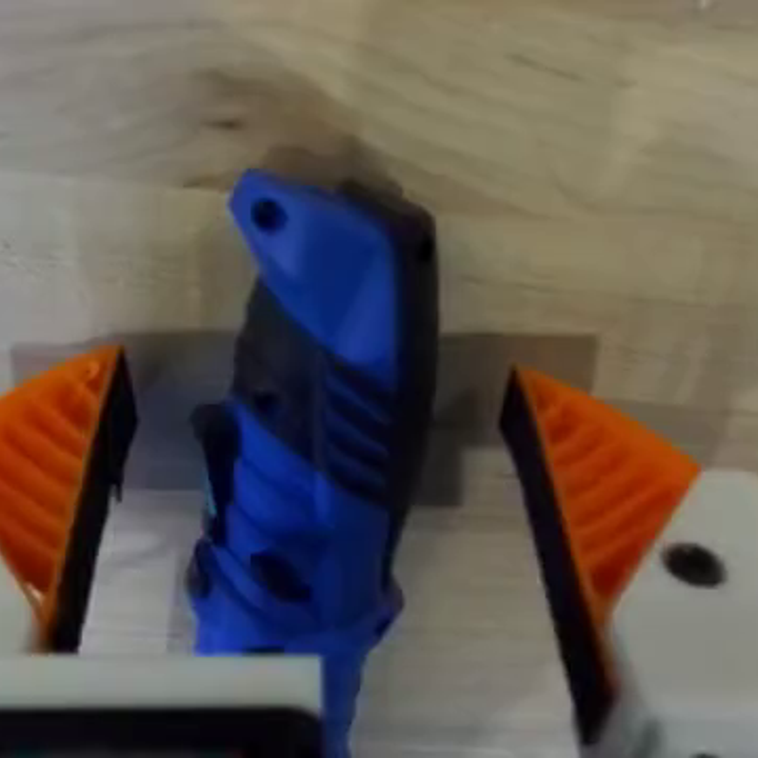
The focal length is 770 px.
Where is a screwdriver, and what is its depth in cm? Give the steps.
Location: (318, 455)
Endpoints: (203, 448), (415, 482)
Size in the image = √((415 - 203)² + (482 - 448)²) = 215 px
Actual size ≈ 5.1 cm
Depth = focal length · actual size / size in the image = 770 · 5.1 / 215 = 18.3 cm
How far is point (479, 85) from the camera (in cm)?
18.3
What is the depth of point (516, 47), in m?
0.180
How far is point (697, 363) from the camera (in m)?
0.210
